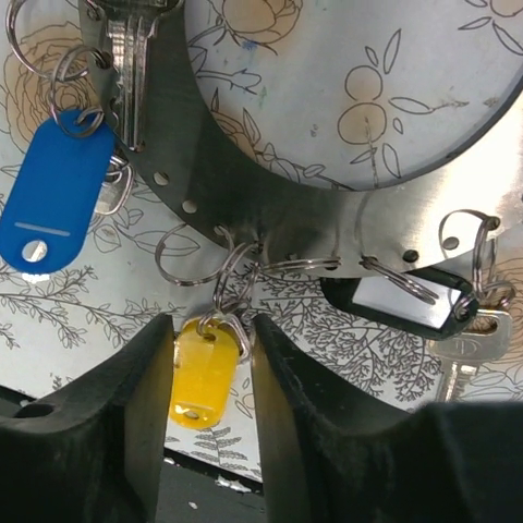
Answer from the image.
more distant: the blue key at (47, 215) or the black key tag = the black key tag
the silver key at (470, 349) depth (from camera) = 15.1 centimetres
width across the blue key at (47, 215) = 2.2 centimetres
